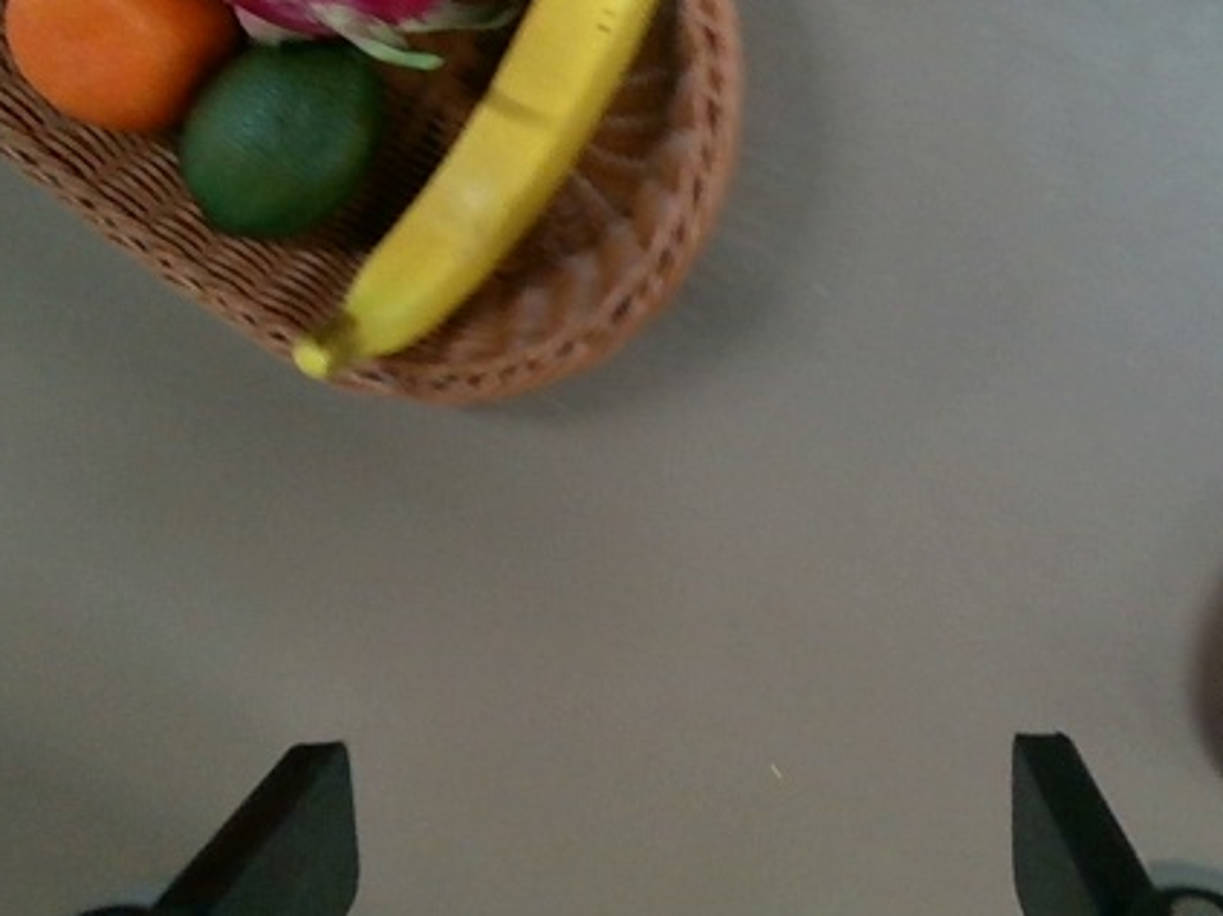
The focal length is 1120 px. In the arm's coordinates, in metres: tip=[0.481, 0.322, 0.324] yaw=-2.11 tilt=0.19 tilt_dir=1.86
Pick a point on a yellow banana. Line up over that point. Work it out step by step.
Yellow banana: pixel (568, 59)
Where the gripper would land: (822, 304)
Error right in the image ≈ -0.084 m
Error up in the image ≈ 0.101 m
Image right, in the arm's axes = (cos(yaw), sin(yaw)) = (cos(-2.11), sin(-2.11)) = (-0.513, -0.858)
Image up, in the arm's axes = (-sin(yaw), cos(yaw)) = (0.858, -0.513)
Move = error right · image right + error up · image up = -0.084 · (-0.513, -0.858) + 0.101 · (0.858, -0.513) = (0.130, 0.020) m
Target = tip + move = (0.481, 0.322) + (0.130, 0.020) = (0.611, 0.342) m
Length of the move = √(0.130² + 0.020²) = 0.132 m
Lined up already (within 0.02 m)? 0.132 ≥ 0.02, so no
